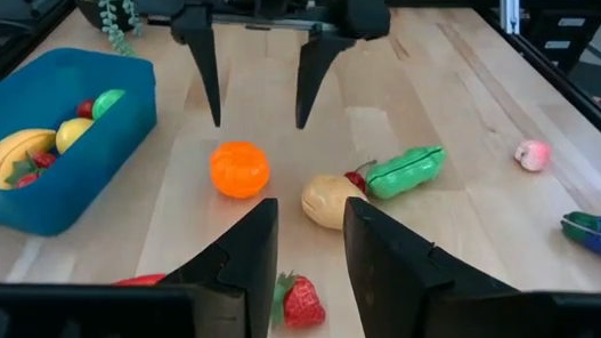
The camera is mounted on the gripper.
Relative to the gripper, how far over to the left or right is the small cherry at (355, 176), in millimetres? right: 56
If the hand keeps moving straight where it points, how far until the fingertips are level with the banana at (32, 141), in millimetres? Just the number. 223
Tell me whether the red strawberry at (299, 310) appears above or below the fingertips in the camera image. Below
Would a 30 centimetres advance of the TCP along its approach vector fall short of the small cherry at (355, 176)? No
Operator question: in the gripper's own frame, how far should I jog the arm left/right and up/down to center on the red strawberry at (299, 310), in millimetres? right: 3, then down: 118
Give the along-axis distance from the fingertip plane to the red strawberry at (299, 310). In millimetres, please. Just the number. 87
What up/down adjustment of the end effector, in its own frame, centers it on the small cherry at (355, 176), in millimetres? down: 77
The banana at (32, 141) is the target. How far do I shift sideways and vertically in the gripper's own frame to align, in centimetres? left: 23.8, then down: 5.2
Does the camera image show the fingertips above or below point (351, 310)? Above
